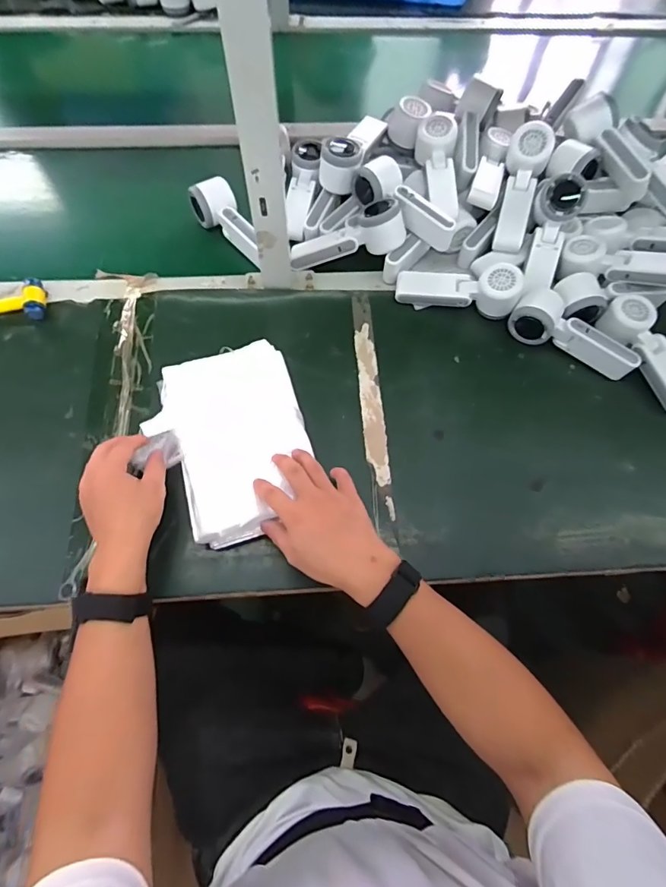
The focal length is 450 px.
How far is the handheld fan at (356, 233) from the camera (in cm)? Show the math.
Edge pixels: (292, 268), (402, 214)
Actual size ≈ 17.2 cm
Size in the image = √((402 − 292)² + (268 − 214)²) = 123 px
Distance = focal length × actual size / size in the image = 450 × 17.2 / 123 = 62.9 cm
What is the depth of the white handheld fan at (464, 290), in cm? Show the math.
Edge pixels: (395, 291), (523, 291)
Actual size ≈ 17.6 cm
Size in the image = 523 − 395 = 128 px
Distance = focal length × actual size / size in the image = 450 × 17.6 / 128 = 61.9 cm
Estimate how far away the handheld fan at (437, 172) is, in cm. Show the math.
Edge pixels: (446, 112), (447, 215)
Actual size ≈ 14.7 cm
Size in the image = √((447 − 446)² + (215 − 112)²) = 103 px
Distance = focal length × actual size / size in the image = 450 × 14.7 / 103 = 64.2 cm
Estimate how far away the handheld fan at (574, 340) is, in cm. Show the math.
Edge pixels: (518, 303), (620, 379)
Actual size ≈ 17.2 cm
Size in the image = √((620 − 518)² + (379 − 303)²) = 127 px
Distance = focal length × actual size / size in the image = 450 × 17.2 / 127 = 60.9 cm
